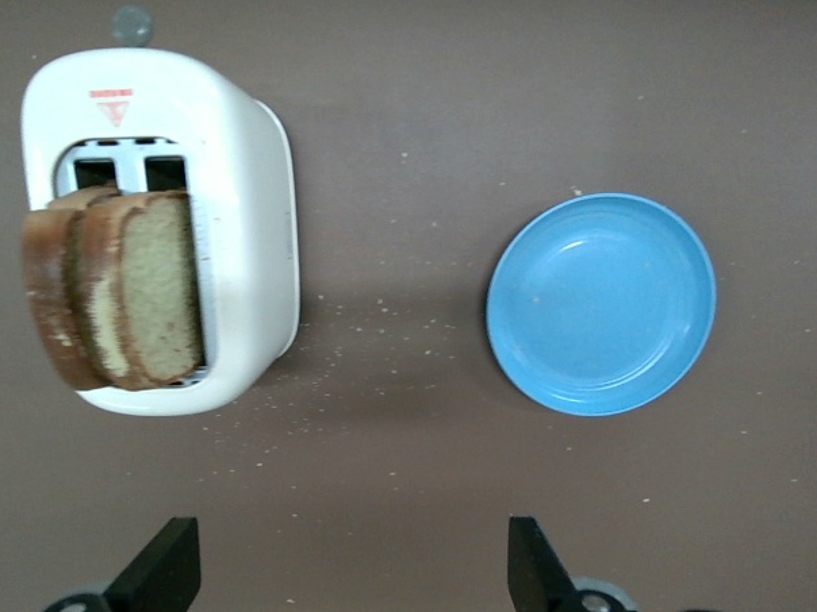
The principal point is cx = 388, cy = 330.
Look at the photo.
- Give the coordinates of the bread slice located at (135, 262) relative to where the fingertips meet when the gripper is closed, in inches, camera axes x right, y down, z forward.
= (-4.6, -3.8, 3.8)
